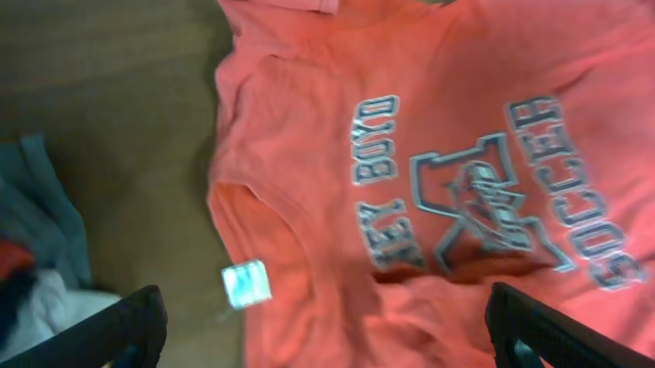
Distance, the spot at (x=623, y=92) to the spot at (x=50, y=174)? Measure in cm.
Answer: They're about 57.7 centimeters apart.
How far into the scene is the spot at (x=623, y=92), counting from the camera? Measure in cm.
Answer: It's roughly 35.6 centimeters from the lens.
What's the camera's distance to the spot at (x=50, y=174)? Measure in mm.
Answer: Roughly 291 millimeters.
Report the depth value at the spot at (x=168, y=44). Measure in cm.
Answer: The spot at (x=168, y=44) sits about 35.2 centimeters away.
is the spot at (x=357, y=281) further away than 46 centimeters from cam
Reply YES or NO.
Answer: NO
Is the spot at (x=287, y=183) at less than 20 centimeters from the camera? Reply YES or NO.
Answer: NO
